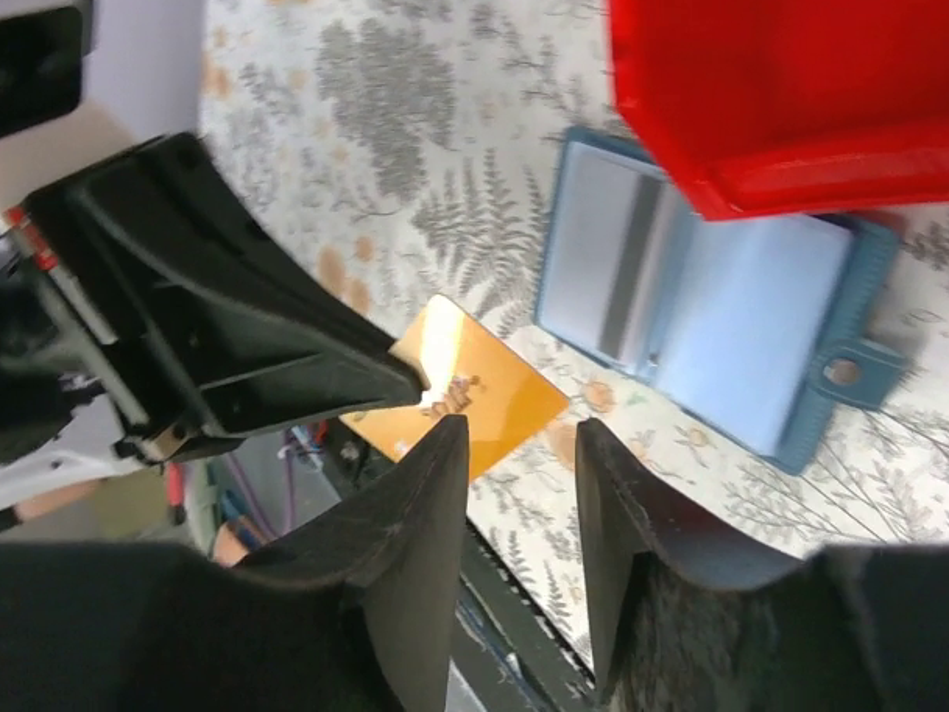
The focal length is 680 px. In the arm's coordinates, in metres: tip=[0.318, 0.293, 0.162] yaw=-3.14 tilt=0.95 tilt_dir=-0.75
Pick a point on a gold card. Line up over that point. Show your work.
Gold card: pixel (483, 385)
Where the gripper would land: (804, 317)
Error right in the image: about -0.057 m
Error up in the image: about -0.014 m
Image right, in the arm's axes = (cos(yaw), sin(yaw)) = (cos(-3.14), sin(-3.14)) = (-1.000, -0.002)
Image up, in the arm's axes = (-sin(yaw), cos(yaw)) = (0.002, -1.000)
Move = error right * image right + error up * image up = -0.057 * (-1.000, -0.002) + (-0.014) * (0.002, -1.000) = (0.057, 0.014) m
Target = tip + move = (0.318, 0.293) + (0.057, 0.014) = (0.375, 0.307) m
Length of the move = sqrt(0.057^2 + 0.014^2) = 0.059 m
Lined up to begin with (within 0.02 m)? 0.059 >= 0.02, so no
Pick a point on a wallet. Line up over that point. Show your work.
Wallet: pixel (719, 307)
Where the gripper would land: (804, 317)
Error right in the image: about -0.037 m
Error up in the image: about -0.002 m
Image right, in the arm's axes = (cos(yaw), sin(yaw)) = (cos(-3.14), sin(-3.14)) = (-1.000, -0.002)
Image up, in the arm's axes = (-sin(yaw), cos(yaw)) = (0.002, -1.000)
Move = error right * image right + error up * image up = -0.037 * (-1.000, -0.002) + (-0.002) * (0.002, -1.000) = (0.037, 0.002) m
Target = tip + move = (0.318, 0.293) + (0.037, 0.002) = (0.355, 0.295) m
Length of the move = sqrt(0.037^2 + 0.002^2) = 0.037 m
Lined up to begin with (within 0.02 m)? 0.037 >= 0.02, so no
